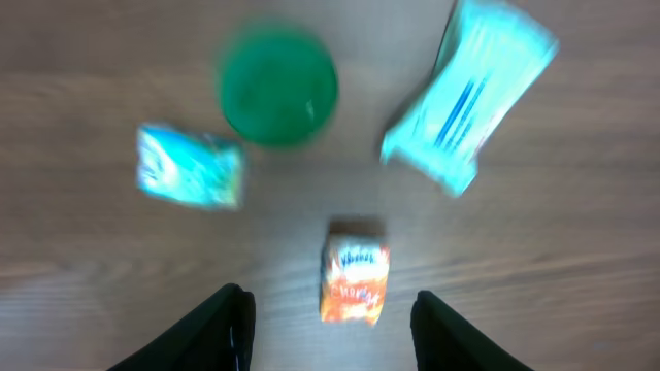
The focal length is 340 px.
Pulled directly away from the camera, would the orange tissue pack at (356, 254) lead the way ahead of the green round lid?
Yes

Pulled directly away from the camera, would the orange tissue pack at (356, 254) lead the way ahead of the green round lid?
Yes

If the image is cropped to the columns between its left edge and the teal wipes pack at (191, 164)'s center, is the orange tissue pack at (356, 254)'s center inside the crop?
No

If the robot turns its camera a little to the left, does the teal wipes pack at (191, 164) move toward the middle of the view?
Yes

